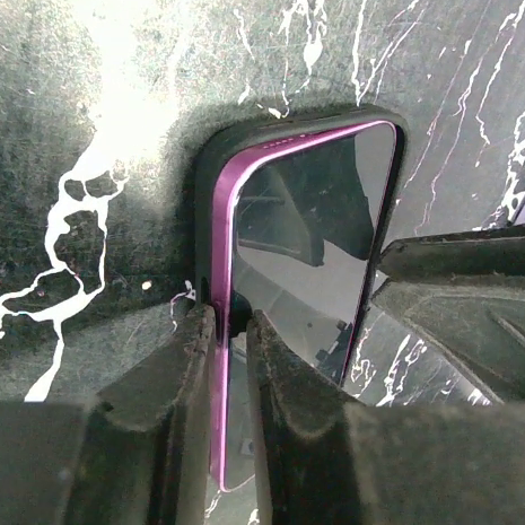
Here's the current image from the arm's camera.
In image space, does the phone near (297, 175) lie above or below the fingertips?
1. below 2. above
2
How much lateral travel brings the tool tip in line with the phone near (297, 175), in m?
right 0.020 m
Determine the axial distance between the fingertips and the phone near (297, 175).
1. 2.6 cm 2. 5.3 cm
1
